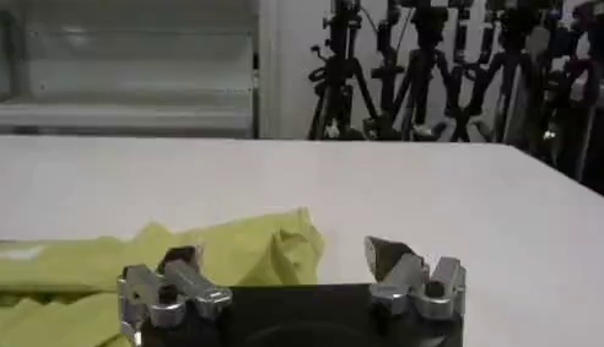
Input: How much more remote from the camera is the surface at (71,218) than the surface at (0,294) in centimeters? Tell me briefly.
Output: Something like 12.5 cm.
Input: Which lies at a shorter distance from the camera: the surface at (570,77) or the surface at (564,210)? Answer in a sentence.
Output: It's the surface at (564,210).
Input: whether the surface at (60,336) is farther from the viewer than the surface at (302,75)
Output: no
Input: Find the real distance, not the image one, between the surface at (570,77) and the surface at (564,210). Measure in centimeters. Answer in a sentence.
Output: That's roughly 106.0 cm.
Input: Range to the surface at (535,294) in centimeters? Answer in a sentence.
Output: I'd say 31.9 cm.
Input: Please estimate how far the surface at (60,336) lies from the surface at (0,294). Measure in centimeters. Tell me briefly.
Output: Approximately 8.2 cm.
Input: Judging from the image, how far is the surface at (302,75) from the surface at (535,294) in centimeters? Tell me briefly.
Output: roughly 145.0 cm
